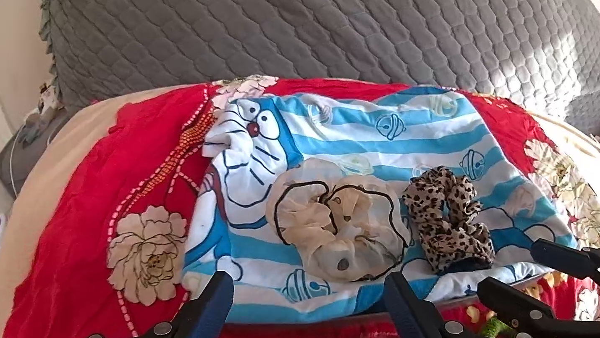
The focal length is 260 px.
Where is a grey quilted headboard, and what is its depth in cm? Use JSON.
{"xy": [315, 3], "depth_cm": 36.7}
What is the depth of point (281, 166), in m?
0.27
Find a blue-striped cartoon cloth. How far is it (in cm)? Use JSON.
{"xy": [357, 138], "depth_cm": 29.5}
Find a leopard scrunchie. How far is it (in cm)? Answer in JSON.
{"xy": [447, 220], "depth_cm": 20.3}
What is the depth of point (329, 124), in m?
0.29
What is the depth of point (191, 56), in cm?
40.5
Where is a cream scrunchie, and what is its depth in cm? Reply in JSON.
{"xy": [340, 230], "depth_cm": 19.0}
